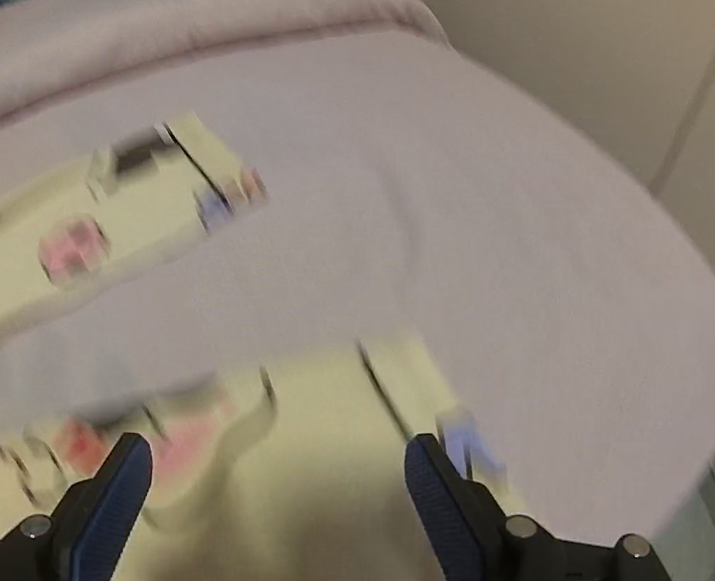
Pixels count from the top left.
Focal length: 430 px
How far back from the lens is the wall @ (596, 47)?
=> 61 cm
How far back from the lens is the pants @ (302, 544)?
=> 15 cm
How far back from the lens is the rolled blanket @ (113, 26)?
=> 41 cm
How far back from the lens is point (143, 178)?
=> 29 cm
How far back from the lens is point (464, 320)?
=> 22 cm
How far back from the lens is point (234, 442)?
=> 17 cm
